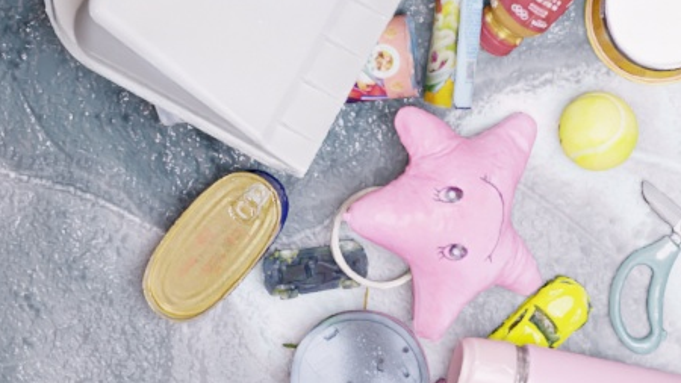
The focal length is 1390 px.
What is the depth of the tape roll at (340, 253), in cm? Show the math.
Opposite edges: (355, 191), (388, 289)
Actual size ≈ 8.7 cm
Size in the image = √((388 - 355)² + (289 - 191)²) = 103 px
Distance from the camera = focal length × actual size / size in the image = 1390 × 8.7 / 103 = 117.4 cm
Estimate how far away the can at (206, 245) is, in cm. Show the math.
Opposite edges: (276, 179), (152, 309)
Actual size ≈ 15.3 cm
Size in the image = √((276 - 152)² + (309 - 179)²) = 180 px
Distance from the camera = focal length × actual size / size in the image = 1390 × 15.3 / 180 = 118.2 cm
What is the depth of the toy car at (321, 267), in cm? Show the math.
Opposite edges: (263, 277), (368, 260)
Actual size ≈ 9.1 cm
Size in the image = √((368 - 263)² + (277 - 260)²) = 106 px
Distance from the camera = focal length × actual size / size in the image = 1390 × 9.1 / 106 = 119.3 cm
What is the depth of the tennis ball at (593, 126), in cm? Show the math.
Opposite edges: (557, 130), (639, 130)
Actual size ≈ 6.6 cm
Size in the image = 639 - 557 = 82 px
Distance from the camera = focal length × actual size / size in the image = 1390 × 6.6 / 82 = 111.9 cm
